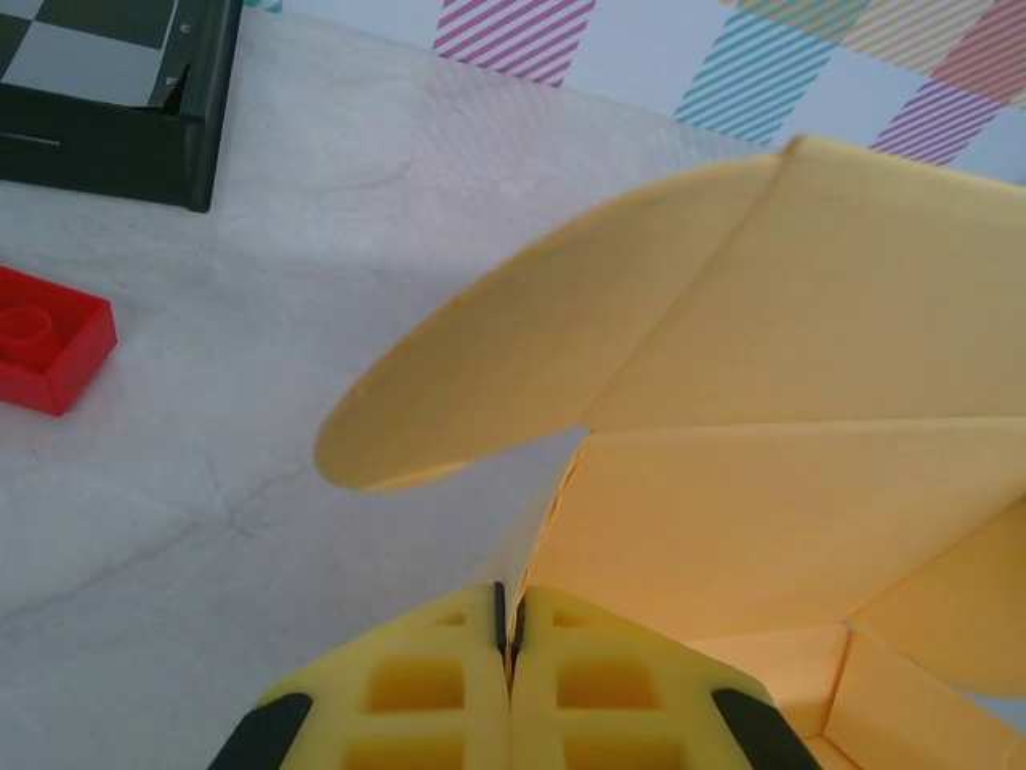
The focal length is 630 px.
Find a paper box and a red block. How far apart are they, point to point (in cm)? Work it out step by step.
Paper box: at (781, 337), depth: about 8.3 cm
Red block: at (58, 336), depth: about 17.6 cm
Offset in the image plane: about 16.3 cm
Depth offset = 17.6 - 8.3 = 9.3 cm
Total distance = sqrt(offset in the image plane^2 + depth offset^2) = sqrt(16.3^2 + 9.3^2) = 18.8 cm
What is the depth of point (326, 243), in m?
0.261
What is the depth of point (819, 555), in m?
0.146
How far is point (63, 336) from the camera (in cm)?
17.8
